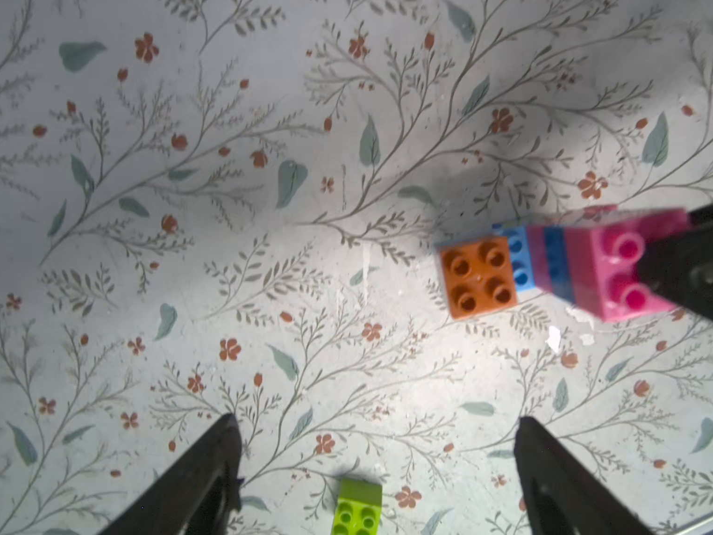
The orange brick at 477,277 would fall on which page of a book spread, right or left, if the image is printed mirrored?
left
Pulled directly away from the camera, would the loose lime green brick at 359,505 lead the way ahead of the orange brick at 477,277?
yes
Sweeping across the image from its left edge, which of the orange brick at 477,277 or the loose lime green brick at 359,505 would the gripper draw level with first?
the loose lime green brick
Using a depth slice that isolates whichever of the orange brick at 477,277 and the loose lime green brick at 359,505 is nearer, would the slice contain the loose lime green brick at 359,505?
no
